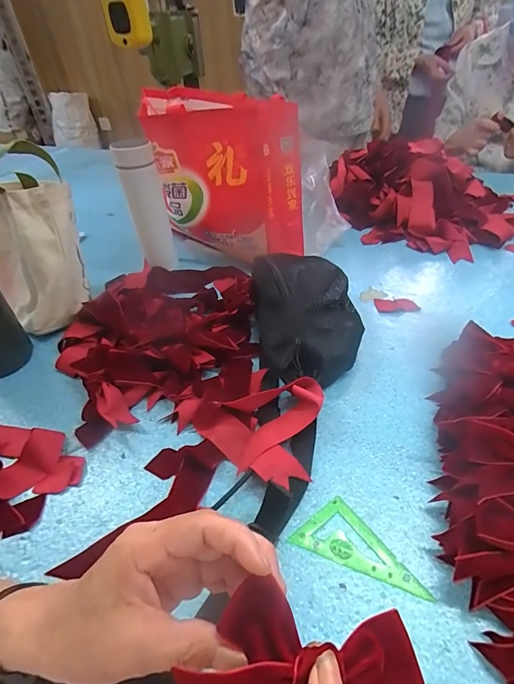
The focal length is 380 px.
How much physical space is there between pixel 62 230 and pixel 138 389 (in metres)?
0.26

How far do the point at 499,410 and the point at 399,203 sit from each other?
52.8 centimetres

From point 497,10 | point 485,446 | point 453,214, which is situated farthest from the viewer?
point 497,10

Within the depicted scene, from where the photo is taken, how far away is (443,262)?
0.69 meters

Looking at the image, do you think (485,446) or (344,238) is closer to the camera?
(485,446)

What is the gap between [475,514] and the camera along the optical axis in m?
0.31

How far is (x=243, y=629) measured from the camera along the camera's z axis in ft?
0.64

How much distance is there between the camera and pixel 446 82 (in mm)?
1223

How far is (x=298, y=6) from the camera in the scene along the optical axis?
2.907 ft

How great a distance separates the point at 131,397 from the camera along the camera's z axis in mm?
482

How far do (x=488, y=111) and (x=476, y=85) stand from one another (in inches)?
3.25

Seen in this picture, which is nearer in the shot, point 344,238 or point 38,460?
point 38,460

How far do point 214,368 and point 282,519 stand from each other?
0.22 metres

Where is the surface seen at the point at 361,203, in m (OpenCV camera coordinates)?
(0.224, -0.295, 0.794)

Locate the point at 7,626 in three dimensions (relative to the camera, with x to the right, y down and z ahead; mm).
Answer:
(-137, 156, 216)

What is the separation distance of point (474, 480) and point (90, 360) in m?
0.44

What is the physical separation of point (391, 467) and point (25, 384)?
48.0 cm

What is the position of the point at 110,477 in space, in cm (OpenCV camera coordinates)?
(-15.5, 14.4, 41.2)

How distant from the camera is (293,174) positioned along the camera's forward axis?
0.65 meters

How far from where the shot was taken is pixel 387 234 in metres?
0.77

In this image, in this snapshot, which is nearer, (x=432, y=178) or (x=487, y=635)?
(x=487, y=635)

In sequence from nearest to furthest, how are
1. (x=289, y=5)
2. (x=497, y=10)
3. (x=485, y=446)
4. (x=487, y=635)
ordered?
(x=487, y=635)
(x=485, y=446)
(x=289, y=5)
(x=497, y=10)

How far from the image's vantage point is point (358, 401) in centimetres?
46.4
